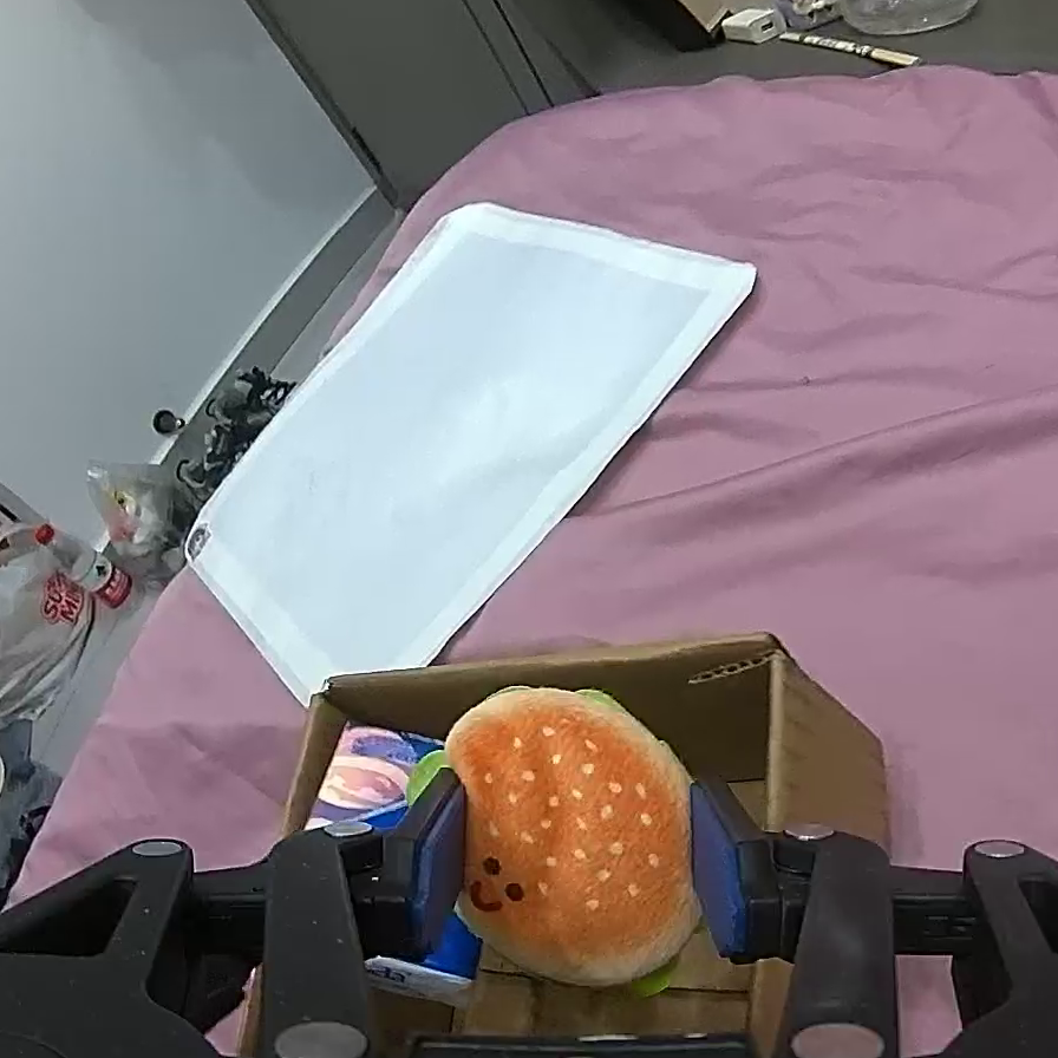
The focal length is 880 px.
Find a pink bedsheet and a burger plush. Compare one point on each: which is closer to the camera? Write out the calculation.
Pink bedsheet: pixel (1030, 298), depth ≈ 34.6 cm
Burger plush: pixel (575, 841), depth ≈ 12.6 cm
Comparison: 12.6 < 34.6
Closer to the camera: burger plush
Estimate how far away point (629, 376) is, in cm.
42.2
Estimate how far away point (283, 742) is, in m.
0.40
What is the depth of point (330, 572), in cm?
44.5
